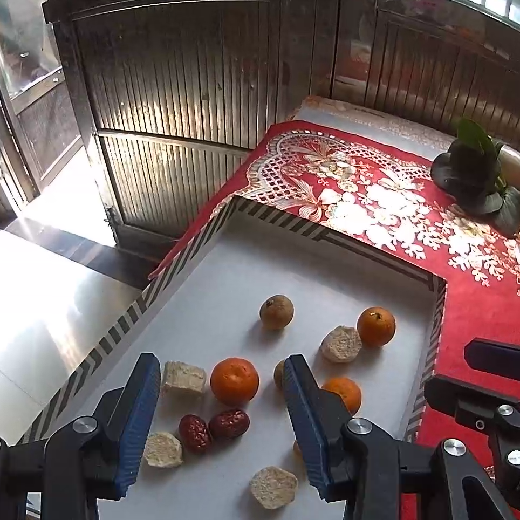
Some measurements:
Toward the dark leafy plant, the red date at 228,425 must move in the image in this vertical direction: up.
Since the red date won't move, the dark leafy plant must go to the left in the image to meet it.
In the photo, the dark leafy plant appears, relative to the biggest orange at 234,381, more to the right.
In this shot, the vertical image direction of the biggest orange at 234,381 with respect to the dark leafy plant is down.
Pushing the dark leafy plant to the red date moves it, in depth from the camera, closer
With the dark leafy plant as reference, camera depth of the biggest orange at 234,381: closer.
